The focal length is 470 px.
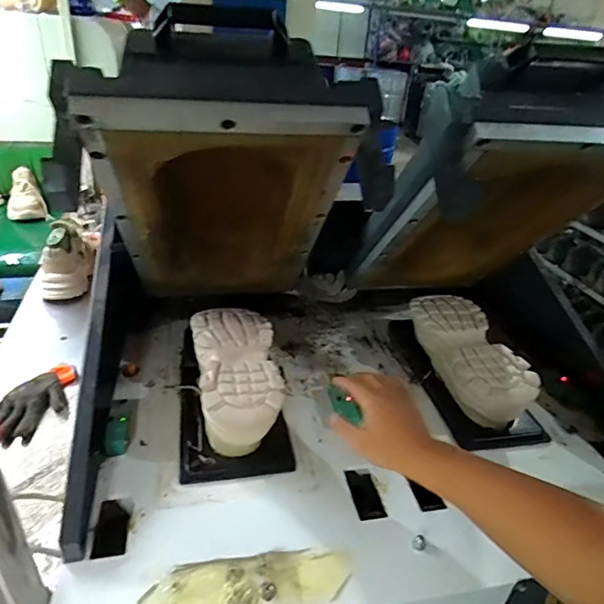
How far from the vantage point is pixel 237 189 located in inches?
25.47

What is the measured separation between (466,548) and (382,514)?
0.338 feet

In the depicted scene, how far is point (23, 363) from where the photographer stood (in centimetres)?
104.8

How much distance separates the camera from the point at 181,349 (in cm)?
84.8

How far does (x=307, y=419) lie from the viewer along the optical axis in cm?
72.1

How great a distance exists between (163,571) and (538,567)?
1.234ft

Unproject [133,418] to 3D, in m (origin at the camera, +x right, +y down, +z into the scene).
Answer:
(-0.251, 0.173, 0.698)

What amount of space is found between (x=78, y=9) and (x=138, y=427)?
208.3 centimetres

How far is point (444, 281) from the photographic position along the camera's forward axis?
106.0 centimetres

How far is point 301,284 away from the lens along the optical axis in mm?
1030

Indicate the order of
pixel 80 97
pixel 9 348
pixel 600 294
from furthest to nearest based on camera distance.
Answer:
1. pixel 600 294
2. pixel 9 348
3. pixel 80 97

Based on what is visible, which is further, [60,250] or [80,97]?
[60,250]

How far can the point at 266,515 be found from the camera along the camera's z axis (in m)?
0.578

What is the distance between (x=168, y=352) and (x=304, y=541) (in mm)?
428

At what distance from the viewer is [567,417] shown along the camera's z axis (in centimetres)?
76.7

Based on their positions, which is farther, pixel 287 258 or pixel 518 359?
pixel 287 258

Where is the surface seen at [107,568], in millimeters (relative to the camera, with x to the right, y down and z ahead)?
(-208, 284, 500)

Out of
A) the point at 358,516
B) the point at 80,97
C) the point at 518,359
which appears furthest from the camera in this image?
the point at 518,359

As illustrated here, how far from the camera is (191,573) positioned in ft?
1.640

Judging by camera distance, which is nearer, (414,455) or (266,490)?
(414,455)

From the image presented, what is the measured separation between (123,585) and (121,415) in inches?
9.45

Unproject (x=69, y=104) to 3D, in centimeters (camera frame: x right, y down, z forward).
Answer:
(-20.6, -17.5, 41.6)

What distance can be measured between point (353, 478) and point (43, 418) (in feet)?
1.958
